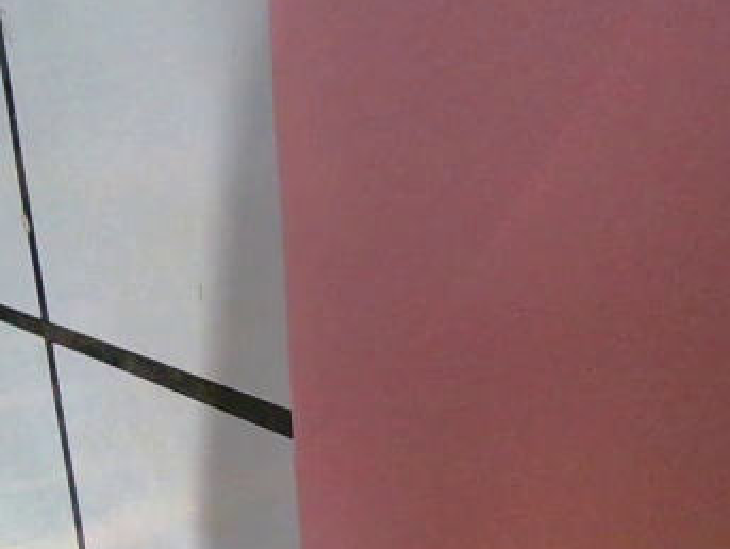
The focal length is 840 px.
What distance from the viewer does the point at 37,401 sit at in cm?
18.0

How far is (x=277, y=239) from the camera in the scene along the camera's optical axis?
4.00 inches

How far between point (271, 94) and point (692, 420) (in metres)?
0.06

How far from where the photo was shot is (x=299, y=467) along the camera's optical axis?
0.10m

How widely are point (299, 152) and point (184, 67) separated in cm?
2.6

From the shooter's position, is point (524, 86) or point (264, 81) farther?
point (264, 81)

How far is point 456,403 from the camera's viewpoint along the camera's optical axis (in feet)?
0.27

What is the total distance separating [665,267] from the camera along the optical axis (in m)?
0.06

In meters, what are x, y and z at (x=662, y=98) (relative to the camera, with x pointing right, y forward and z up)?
(0.022, 0.061, 0.013)

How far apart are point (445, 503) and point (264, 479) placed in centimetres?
3.7

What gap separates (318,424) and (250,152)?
3.4 centimetres

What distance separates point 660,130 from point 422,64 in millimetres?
26

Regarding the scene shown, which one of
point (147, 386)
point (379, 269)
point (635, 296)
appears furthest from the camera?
point (147, 386)

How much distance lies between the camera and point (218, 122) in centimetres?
10.8

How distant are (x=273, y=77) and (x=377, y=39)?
0.02 metres

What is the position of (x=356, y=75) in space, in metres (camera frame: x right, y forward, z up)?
(-0.001, 0.086, 0.020)

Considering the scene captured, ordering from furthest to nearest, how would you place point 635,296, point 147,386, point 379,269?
point 147,386
point 379,269
point 635,296

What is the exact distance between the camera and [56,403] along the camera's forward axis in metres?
0.17

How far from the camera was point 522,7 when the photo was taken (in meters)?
0.07

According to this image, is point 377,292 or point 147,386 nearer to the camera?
point 377,292

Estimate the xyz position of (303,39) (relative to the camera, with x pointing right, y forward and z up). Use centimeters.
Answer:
(-0.6, 9.2, 2.5)

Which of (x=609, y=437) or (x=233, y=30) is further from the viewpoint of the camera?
(x=233, y=30)

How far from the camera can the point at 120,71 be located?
0.12m
